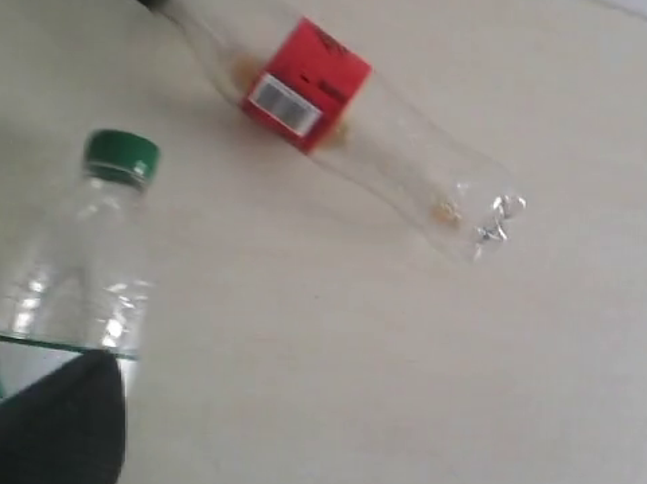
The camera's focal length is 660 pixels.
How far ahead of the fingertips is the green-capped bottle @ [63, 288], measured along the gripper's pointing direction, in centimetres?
About 19.4 centimetres.
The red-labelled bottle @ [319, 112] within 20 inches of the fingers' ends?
Yes.
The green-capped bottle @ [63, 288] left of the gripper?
Yes.
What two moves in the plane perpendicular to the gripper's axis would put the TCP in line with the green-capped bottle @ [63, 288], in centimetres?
Left by 16.3 centimetres, then down by 7.4 centimetres.
